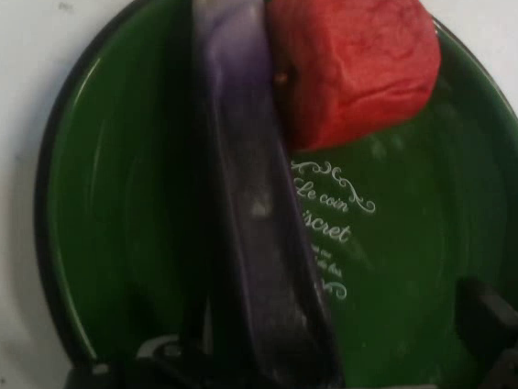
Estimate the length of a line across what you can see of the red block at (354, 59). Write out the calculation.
Real size ≈ 6.3 cm
Endpoints: (279, 71), (439, 46)
Size in pixels = √((439 - 279)² + (71 - 46)²) = 162 px
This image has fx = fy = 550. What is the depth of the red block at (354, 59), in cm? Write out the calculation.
Depth = focal length × real size / size in pixels = 550 × 6.3 / 162 = 21.4 cm
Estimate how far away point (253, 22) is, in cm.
21.4
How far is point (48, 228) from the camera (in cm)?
19.5
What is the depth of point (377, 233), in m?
0.265
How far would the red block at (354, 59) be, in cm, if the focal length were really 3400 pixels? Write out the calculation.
Depth = focal length × real size / size in pixels = 3400 × 6.3 / 162 = 132.2 cm
